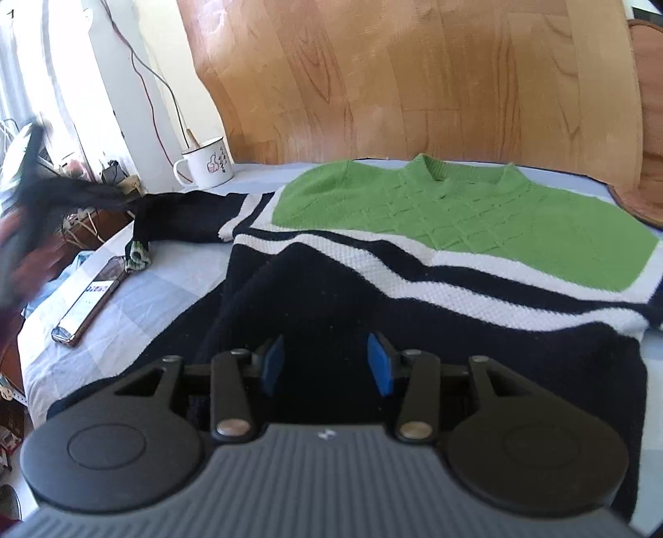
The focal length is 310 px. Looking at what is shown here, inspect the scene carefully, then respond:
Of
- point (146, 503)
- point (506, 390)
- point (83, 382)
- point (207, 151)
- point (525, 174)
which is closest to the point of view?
point (146, 503)

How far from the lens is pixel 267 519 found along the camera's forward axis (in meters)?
0.04

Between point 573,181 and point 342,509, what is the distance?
0.38 m

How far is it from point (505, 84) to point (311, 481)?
1.200 ft

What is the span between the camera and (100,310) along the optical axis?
34.4cm

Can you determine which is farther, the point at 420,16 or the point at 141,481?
the point at 420,16

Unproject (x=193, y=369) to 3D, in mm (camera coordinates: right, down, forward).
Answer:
(-43, 29, 87)

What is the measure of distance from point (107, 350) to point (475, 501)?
348 mm

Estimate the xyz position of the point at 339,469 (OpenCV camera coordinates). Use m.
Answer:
(0.001, 0.033, 0.046)

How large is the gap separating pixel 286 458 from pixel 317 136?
0.46 metres

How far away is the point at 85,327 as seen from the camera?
30.8cm

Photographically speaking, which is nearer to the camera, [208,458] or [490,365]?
[208,458]

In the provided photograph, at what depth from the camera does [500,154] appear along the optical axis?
0.30 m

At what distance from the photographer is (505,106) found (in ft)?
0.86

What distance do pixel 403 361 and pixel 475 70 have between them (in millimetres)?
325

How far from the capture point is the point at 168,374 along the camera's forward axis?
77 mm

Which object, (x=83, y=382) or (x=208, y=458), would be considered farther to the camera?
(x=83, y=382)

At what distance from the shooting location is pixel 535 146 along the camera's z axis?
0.27 m

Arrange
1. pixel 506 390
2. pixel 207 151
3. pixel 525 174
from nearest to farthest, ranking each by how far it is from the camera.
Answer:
pixel 506 390 → pixel 525 174 → pixel 207 151

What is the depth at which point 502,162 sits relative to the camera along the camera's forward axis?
30.4 centimetres

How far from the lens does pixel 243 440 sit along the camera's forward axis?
0.05 m

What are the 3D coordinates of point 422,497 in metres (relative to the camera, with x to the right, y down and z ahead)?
(0.015, 0.036, 0.040)

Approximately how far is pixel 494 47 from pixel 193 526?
0.39 meters
